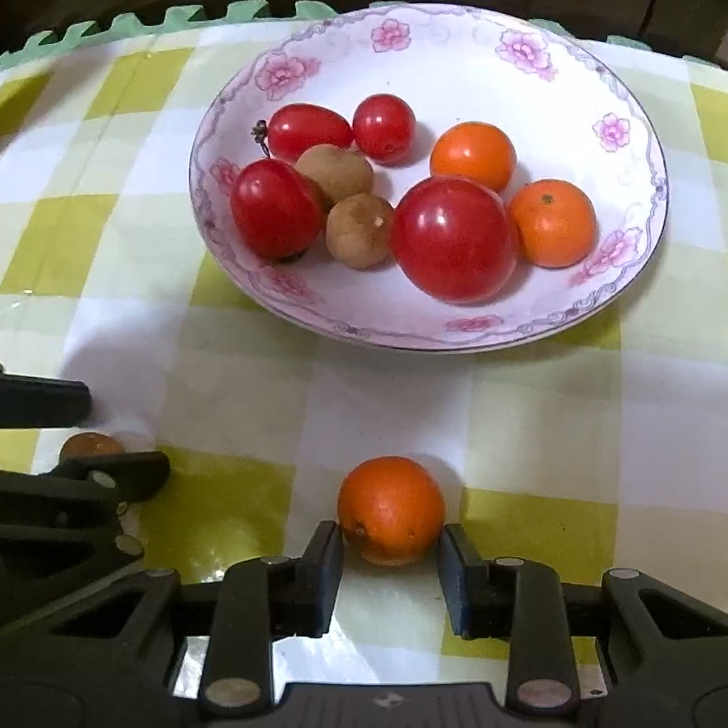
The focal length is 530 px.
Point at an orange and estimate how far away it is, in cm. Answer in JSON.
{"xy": [392, 508], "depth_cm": 13.7}
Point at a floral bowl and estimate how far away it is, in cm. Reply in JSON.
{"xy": [578, 126], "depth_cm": 19.8}
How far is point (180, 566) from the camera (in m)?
0.173
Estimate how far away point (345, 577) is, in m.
0.171
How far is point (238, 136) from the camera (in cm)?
19.4
